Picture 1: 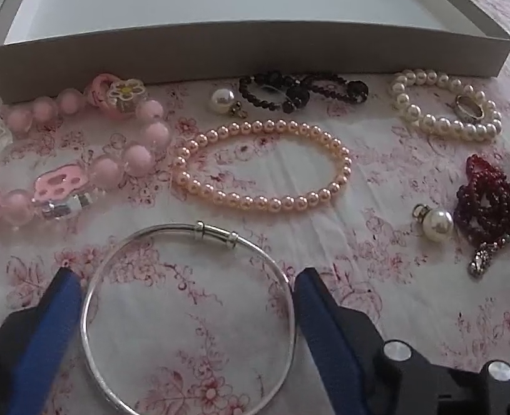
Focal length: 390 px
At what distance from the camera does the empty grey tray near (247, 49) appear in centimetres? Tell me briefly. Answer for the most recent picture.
About 16.9 cm from the camera.
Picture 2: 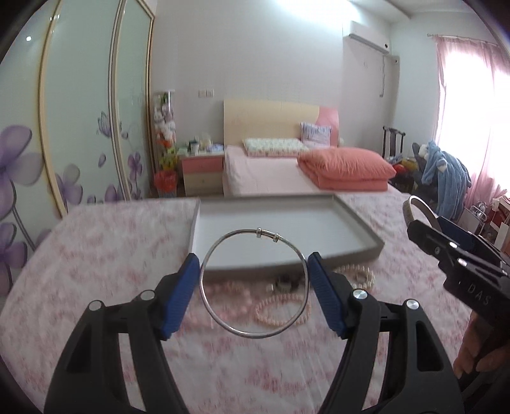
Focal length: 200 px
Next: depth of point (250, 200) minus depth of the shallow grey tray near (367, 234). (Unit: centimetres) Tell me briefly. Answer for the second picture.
By about 9.8 cm.
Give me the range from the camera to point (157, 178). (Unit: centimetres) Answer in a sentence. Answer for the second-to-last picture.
Point (157, 178) sits about 14.5 cm away.
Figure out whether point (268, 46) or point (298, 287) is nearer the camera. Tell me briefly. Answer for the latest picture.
Point (298, 287), I think.
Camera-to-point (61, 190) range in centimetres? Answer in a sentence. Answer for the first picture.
The depth is 12.6 cm.
